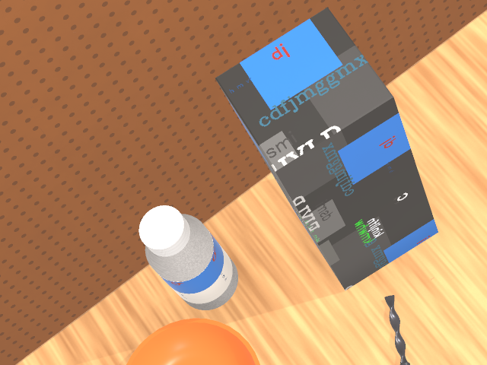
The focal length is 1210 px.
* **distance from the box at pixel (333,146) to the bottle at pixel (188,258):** 16.0 centimetres
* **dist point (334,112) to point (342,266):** 16.6 centimetres
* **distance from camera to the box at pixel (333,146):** 65.5 centimetres
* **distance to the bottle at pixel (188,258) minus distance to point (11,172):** -41.4 centimetres
